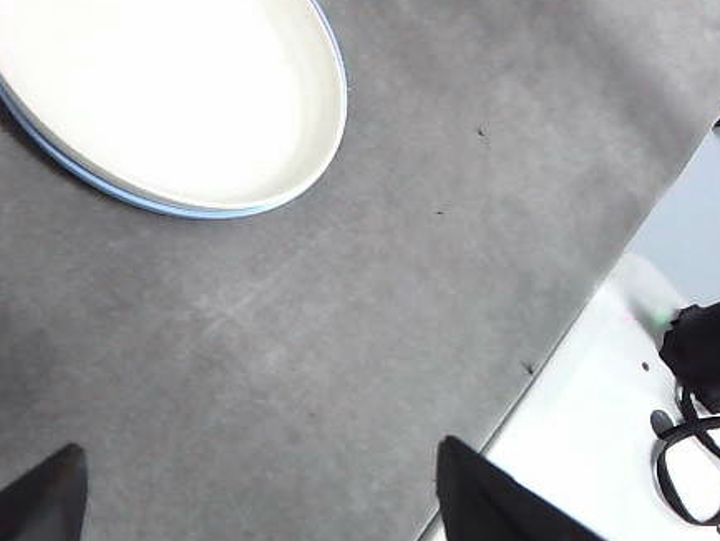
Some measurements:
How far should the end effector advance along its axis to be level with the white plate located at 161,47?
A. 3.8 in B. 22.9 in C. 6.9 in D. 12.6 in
D. 12.6 in
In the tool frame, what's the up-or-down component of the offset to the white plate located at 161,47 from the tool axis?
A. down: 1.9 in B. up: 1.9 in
B. up: 1.9 in
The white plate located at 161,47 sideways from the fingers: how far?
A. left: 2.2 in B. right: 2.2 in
A. left: 2.2 in
